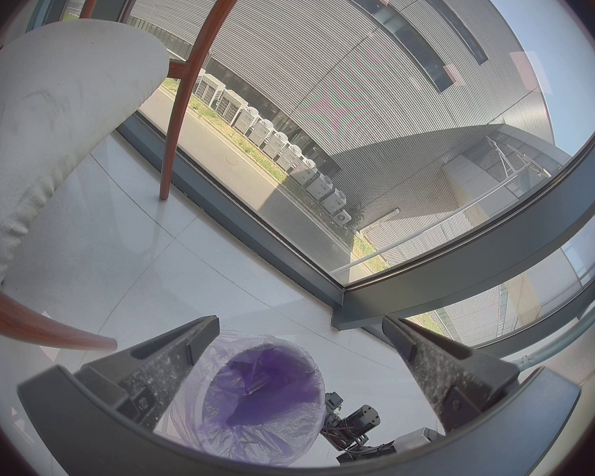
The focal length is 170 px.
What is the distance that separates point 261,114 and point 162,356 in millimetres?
487

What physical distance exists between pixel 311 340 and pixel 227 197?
0.577 metres

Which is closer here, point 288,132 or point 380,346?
point 288,132

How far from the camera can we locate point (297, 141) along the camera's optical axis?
408 mm

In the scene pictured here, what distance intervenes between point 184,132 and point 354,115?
513 mm

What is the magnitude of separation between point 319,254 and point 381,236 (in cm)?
23.3

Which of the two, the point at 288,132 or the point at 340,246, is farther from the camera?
the point at 340,246

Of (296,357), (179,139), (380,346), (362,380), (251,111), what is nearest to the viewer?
(296,357)

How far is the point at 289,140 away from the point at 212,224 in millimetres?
347

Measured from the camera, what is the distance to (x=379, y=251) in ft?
1.851

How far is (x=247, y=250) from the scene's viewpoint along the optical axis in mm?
576

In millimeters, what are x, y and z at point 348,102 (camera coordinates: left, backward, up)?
(-113, -313, 295)

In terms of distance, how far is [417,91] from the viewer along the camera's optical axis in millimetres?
251

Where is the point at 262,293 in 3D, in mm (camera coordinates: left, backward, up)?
(113, -543, -177)

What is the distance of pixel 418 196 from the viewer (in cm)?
40.5

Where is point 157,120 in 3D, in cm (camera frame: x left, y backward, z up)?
(48.7, -42.7, 40.7)

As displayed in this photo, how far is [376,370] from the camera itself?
0.724m

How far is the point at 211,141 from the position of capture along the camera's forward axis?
459mm

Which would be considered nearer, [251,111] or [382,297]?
[251,111]

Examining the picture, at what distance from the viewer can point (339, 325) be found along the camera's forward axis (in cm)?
64.2

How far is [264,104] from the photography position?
35.9 cm

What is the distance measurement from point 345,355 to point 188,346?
0.782 m

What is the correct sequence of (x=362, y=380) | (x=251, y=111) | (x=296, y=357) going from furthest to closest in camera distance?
(x=362, y=380) → (x=251, y=111) → (x=296, y=357)
